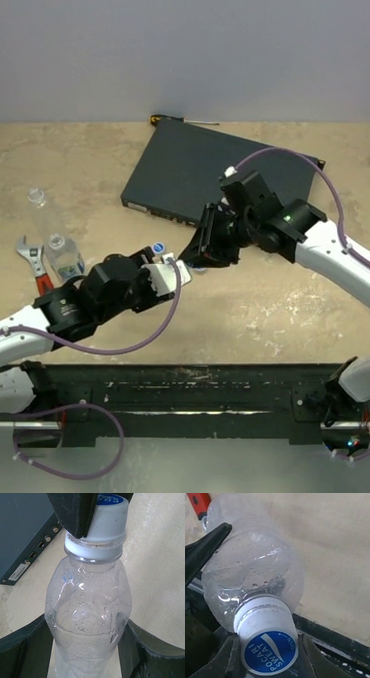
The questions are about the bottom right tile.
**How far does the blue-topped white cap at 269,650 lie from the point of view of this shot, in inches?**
Roughly 5.5 inches.

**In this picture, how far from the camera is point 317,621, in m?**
Roughly 0.401 metres.

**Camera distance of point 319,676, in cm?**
Roughly 9.0 centimetres.

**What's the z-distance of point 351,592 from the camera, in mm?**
Roughly 348 millimetres.

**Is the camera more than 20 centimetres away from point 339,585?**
Yes.

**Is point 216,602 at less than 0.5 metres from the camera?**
Yes.

